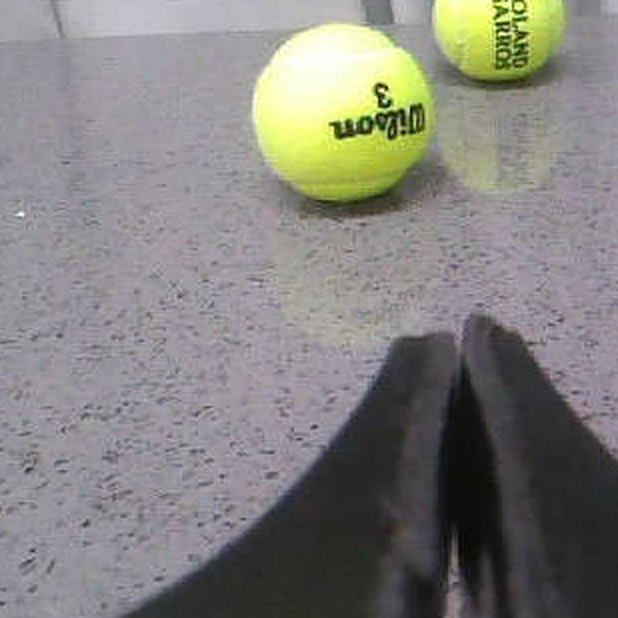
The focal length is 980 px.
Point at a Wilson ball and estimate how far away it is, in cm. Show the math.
Location: (345, 113)
Opposite edges: (253, 113), (433, 113)
Size in pixels = 433 - 253 = 180 px
Actual size ≈ 6.7 cm
Depth = focal length · actual size / size in pixels = 980 · 6.7 / 180 = 36.5 cm
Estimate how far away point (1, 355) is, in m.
0.292
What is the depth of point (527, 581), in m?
0.070
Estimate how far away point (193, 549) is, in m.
0.215
